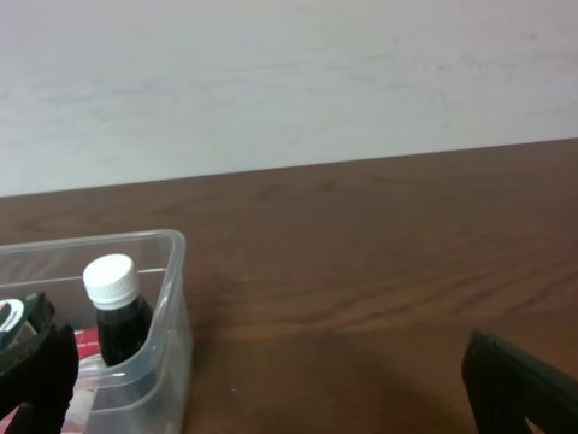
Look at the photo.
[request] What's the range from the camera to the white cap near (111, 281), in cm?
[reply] 22.0 cm
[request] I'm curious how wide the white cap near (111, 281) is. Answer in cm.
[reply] 2.9 cm
